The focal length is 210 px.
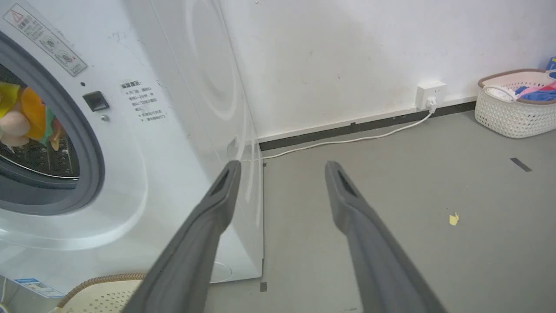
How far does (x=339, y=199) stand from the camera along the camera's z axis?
8.8 centimetres

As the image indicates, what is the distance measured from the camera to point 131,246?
394 mm

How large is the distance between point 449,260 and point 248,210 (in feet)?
1.54

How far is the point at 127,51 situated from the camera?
0.20 m

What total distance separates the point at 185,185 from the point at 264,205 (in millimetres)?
421

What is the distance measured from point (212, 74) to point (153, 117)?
0.19m

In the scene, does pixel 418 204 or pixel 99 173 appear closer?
pixel 99 173

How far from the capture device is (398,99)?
82.6 centimetres

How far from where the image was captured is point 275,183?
2.518 feet

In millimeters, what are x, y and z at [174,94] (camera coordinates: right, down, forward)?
(-117, -67, 242)

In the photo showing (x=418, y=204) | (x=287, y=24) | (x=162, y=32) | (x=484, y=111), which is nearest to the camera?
(x=162, y=32)

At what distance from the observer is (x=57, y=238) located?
0.40 m

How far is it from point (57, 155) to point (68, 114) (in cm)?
23.9

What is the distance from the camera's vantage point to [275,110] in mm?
832

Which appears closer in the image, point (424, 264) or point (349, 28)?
point (424, 264)

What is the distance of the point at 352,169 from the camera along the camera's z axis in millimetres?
743

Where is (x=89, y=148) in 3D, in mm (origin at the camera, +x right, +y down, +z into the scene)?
(-259, -7, 287)

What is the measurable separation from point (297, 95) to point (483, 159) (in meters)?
0.65

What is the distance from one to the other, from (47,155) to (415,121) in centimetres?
113.4

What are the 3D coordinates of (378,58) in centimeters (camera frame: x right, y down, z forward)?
(35.3, -33.3, 73.8)

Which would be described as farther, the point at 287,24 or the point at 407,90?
the point at 407,90

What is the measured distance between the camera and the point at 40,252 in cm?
40.1

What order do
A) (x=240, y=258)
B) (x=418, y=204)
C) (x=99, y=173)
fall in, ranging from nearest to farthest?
(x=99, y=173), (x=240, y=258), (x=418, y=204)
